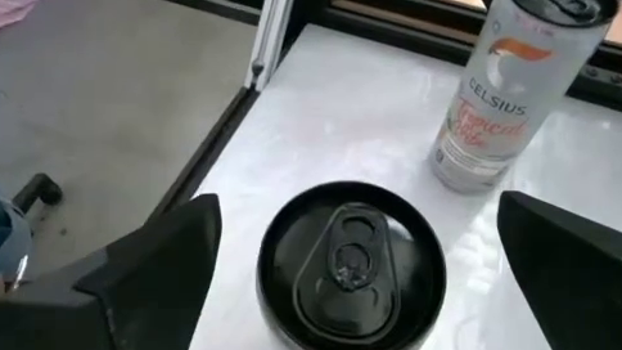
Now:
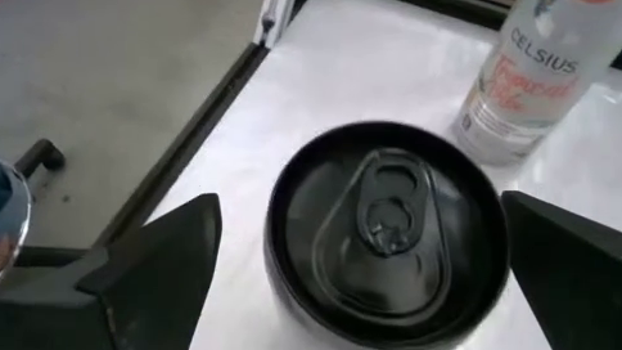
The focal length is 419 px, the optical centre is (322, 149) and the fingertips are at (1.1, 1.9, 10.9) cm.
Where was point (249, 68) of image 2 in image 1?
[241, 111]
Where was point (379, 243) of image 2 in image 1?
[345, 281]
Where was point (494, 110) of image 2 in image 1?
[461, 146]
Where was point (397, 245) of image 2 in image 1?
[358, 282]
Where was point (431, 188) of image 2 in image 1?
[386, 235]
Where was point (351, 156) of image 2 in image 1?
[324, 209]
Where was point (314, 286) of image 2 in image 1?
[296, 318]
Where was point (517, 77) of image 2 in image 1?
[477, 118]
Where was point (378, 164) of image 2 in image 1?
[344, 216]
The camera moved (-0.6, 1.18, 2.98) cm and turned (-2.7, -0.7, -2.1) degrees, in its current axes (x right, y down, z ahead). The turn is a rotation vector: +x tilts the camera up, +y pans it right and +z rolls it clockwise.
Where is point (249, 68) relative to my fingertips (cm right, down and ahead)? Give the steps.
In image 1: (241, 111)
Lens distortion: small
Without the rotation = (241, 111) rotated by (2.7, 0.7, 2.1) degrees = (248, 88)
Shift in y = 88 - 68 = 20 px
Pixels from centre = 88 - 149 = -61 px
Depth = (focal length × move down - pixels from centre × move ahead) / shift = (419 × 1.18 - (-61) × 2.98) / 20 = (494.42 - (-181.78)) / 20 = 676.2 / 20 = 33.8 cm
Right of the camera = (x - centre x) × depth / focal length = (249 - 322) × 33.8 / 419 = -5.9 cm
Down from the camera = (y - centre y) × depth / focal length = (68 - 149) × 33.8 / 419 = -6.5 cm
From the fingertips = (right, down, depth) - fingertips = (-5.9, -6.5, 33.8) - (1.1, 1.9, 10.9) = (-7.0, -8.4, 22.9) cm
Between the fingers? no
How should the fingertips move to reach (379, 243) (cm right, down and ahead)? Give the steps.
In image 1: (345, 281)
Lens distortion: small
Without the rotation = (345, 281) rotated by (2.7, 0.7, 2.1) degrees = (345, 261)
Shift in x = 345 - 379 = -34 px
Pixels from centre = 345 - 322 = 23 px
Depth = (focal length × move right - pixels from centre × move ahead) / shift = (419 × (-0.6) - 23 × 2.98) / (-34) = (-251.4 - 68.54) / (-34) = -319.94 / (-34) = 9.4 cm
Right of the camera = (x - centre x) × depth / focal length = (379 - 322) × 9.4 / 419 = 1.3 cm
Down from the camera = (y - centre y) × depth / focal length = (243 - 149) × 9.4 / 419 = 2.1 cm
From the fingertips = (right, down, depth) - fingertips = (1.3, 2.1, 9.4) - (1.1, 1.9, 10.9) = (0.2, 0.2, -1.5) cm
Between the fingers? yes
